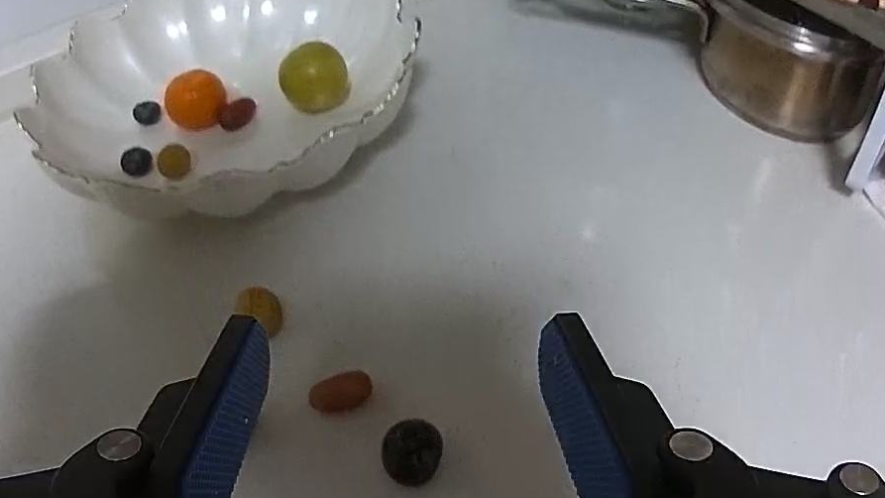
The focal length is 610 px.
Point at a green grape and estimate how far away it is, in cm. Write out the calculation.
Position in the image: (314, 81)
Edge pixels: (298, 46), (330, 110)
Size in pixels = √((330 - 298)² + (110 - 46)²) = 72 px
Actual size ≈ 4.9 cm
Distance from the camera = focal length × actual size / size in pixels = 610 × 4.9 / 72 = 41.5 cm
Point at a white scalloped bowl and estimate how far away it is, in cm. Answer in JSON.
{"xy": [232, 27], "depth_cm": 49.7}
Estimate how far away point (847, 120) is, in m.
0.382
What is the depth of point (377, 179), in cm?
39.2
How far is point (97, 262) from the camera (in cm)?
34.2
